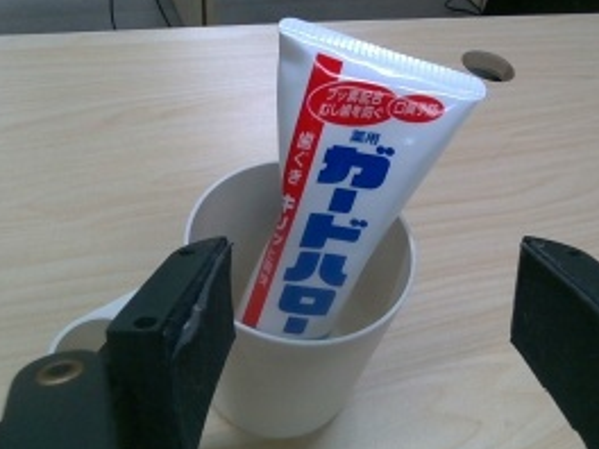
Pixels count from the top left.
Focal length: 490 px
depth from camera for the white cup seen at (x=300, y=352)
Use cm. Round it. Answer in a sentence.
The depth is 14 centimeters.
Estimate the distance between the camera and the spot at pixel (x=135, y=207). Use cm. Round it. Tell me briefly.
28 centimeters from the camera.
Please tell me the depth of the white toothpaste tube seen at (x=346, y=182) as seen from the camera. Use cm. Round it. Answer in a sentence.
That's 14 centimeters.
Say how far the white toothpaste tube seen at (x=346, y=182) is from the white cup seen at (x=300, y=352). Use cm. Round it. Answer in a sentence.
I get 5 centimeters.
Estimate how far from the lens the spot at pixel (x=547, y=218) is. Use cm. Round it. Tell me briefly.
Approximately 32 centimeters.
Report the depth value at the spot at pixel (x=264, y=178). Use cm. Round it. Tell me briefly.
Looks like 19 centimeters.
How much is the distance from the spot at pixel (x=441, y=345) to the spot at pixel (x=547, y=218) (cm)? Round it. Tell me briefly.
13 centimeters
